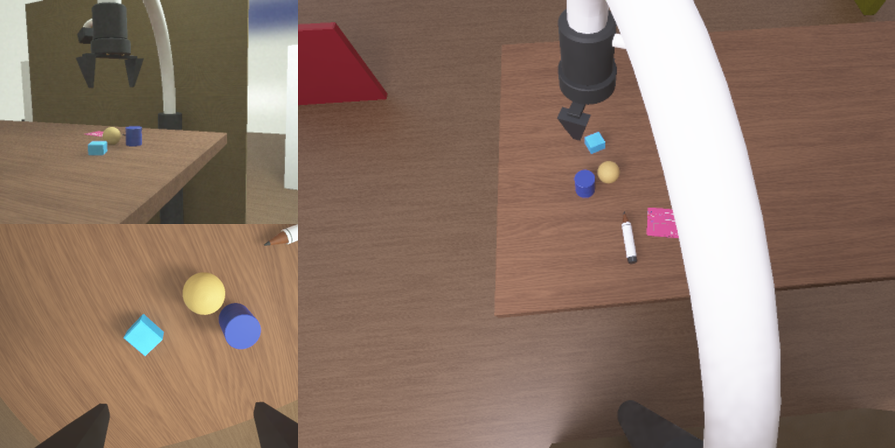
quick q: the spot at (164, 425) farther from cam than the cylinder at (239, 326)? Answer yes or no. yes
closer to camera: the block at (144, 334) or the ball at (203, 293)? the ball
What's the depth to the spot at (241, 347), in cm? 20.2 cm
